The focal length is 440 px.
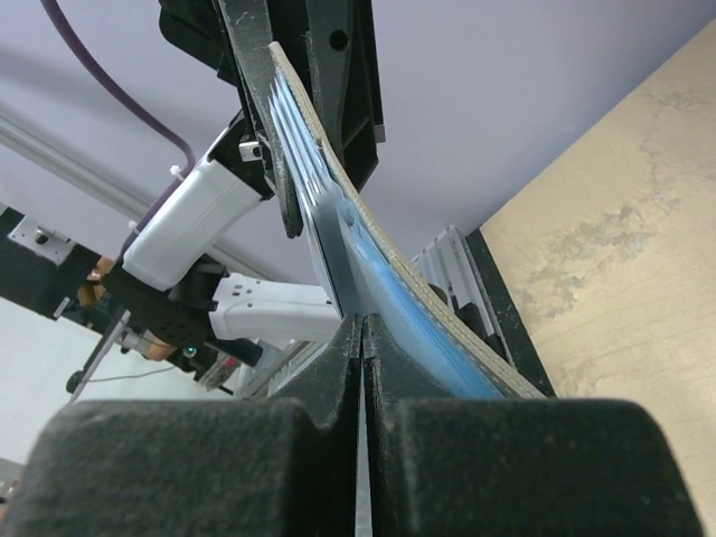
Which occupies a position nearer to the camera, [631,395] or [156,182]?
[631,395]

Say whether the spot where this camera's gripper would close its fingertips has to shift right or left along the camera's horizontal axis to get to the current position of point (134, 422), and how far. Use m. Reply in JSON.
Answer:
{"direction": "left", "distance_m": 0.017}

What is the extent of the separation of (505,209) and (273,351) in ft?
2.53

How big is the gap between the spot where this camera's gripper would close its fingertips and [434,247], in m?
0.65

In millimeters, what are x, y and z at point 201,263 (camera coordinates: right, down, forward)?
(-179, -12, 480)

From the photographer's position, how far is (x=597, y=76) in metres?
0.60

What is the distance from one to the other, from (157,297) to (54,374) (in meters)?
2.64

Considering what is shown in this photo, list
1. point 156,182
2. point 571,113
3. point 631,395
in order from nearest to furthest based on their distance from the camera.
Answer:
1. point 631,395
2. point 571,113
3. point 156,182

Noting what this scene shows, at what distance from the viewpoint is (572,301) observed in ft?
1.61

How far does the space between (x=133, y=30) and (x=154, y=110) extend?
0.10 metres

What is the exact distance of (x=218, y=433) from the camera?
0.109ft

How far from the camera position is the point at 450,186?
711mm

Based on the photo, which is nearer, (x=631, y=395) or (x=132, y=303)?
(x=631, y=395)

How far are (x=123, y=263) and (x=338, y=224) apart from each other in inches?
14.27

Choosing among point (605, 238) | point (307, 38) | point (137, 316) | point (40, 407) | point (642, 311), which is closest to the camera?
point (307, 38)

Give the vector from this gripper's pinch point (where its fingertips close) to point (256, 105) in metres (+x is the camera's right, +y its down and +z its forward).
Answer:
(-0.046, -0.089, 0.040)

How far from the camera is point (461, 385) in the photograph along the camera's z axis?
11.1 centimetres

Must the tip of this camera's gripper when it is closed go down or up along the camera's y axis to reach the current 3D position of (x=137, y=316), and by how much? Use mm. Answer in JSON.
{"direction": "down", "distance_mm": 28}

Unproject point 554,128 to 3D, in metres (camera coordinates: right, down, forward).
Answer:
(0.280, -0.217, 0.646)

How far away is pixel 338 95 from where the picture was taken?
18.2 cm

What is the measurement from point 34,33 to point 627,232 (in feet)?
2.50

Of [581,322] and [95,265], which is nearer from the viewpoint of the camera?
[581,322]

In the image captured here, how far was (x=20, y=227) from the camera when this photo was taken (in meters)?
1.02

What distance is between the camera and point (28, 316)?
101.90 inches

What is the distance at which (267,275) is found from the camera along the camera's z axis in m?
0.82

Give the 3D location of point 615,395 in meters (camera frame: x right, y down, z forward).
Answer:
(0.229, 0.111, 0.397)

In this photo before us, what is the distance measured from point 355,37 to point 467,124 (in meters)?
0.49
